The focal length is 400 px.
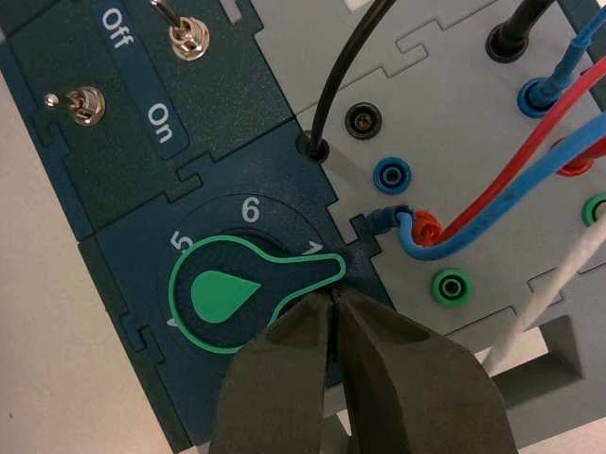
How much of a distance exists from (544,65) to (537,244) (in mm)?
63

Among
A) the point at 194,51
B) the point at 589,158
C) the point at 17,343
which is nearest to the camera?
the point at 589,158

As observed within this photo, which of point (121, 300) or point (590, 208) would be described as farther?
point (121, 300)

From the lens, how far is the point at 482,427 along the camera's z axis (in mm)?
70

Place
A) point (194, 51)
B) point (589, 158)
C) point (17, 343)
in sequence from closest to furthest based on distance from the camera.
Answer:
point (589, 158)
point (194, 51)
point (17, 343)

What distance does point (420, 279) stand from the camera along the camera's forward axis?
0.15 meters

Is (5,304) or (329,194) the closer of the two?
(329,194)

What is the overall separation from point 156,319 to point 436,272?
114 mm

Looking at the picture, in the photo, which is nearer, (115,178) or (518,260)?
(518,260)

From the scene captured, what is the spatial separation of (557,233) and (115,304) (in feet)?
0.57

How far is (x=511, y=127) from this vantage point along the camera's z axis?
141 mm

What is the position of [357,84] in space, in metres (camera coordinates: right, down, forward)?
(0.021, -0.054, 0.152)

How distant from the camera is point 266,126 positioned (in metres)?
0.16

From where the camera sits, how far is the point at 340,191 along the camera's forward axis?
153 millimetres

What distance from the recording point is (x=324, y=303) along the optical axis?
11.6cm

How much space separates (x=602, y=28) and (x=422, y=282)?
0.11 meters

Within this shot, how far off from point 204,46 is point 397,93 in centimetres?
8.0

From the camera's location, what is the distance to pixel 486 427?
0.07 m

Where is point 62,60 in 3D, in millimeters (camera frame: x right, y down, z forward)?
(-106, -74, 177)

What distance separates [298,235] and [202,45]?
8.7 centimetres

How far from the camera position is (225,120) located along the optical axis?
0.532ft

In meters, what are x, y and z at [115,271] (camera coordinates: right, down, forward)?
(-0.079, 0.019, 0.171)

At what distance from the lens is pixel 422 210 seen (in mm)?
147
